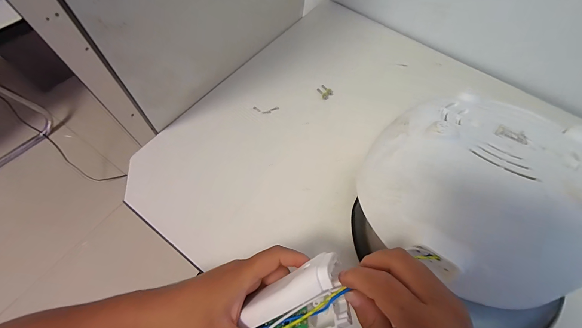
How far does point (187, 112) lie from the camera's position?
41.0cm

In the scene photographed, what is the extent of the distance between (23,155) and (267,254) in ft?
5.02

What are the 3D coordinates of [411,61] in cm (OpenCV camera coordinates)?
(24.5, -20.7, 49.7)

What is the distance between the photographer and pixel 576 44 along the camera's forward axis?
0.78 m

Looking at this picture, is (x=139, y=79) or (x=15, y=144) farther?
(x=15, y=144)

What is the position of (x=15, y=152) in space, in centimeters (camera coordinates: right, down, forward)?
(-125.1, -5.0, 111.2)

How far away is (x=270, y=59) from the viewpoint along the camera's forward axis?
0.49 metres

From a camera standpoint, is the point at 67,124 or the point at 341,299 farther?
the point at 67,124

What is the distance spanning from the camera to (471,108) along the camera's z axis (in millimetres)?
276

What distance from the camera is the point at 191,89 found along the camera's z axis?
1.314 feet

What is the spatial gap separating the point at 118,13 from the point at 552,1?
119.5 centimetres

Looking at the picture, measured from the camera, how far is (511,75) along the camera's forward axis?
93.4 cm

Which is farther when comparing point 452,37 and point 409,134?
point 452,37

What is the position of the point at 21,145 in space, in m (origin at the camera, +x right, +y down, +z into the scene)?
(-1.216, -0.082, 1.107)

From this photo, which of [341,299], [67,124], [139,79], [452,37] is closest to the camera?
[341,299]

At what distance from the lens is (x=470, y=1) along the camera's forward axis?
90.4 centimetres

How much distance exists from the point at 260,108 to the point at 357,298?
1.066ft

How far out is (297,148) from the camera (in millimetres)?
386

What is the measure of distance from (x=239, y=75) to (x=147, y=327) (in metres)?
0.40

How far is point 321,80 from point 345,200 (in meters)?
0.24

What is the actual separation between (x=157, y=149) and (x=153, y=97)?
0.08 metres

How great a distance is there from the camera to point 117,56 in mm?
265

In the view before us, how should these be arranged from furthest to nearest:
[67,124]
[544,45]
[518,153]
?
[67,124], [544,45], [518,153]
